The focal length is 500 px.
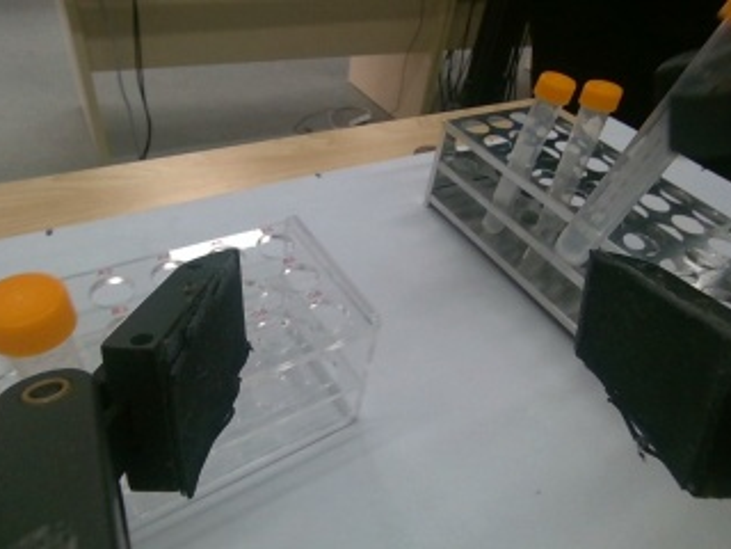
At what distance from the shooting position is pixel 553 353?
301 mm

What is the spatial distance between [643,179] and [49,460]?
0.194m

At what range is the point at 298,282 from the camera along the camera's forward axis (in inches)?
8.48

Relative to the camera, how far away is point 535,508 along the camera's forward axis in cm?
22.7

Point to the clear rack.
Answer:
(298, 332)

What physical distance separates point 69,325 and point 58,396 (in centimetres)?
8.0

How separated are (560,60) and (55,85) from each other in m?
1.920

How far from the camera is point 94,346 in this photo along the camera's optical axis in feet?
0.584

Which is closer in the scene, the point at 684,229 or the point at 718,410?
the point at 718,410

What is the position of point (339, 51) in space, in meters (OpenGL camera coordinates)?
(-0.086, 0.721, -1.600)

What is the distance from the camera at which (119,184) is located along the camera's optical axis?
40.4cm

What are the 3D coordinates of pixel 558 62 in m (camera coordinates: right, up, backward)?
(0.520, 0.570, -1.336)

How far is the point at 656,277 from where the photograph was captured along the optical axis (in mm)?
81

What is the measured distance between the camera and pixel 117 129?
5.626 feet

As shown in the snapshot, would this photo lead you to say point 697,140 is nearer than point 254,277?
Yes

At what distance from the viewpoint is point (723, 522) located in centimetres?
23.4

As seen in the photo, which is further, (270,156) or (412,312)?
(270,156)

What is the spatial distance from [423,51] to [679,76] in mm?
1732
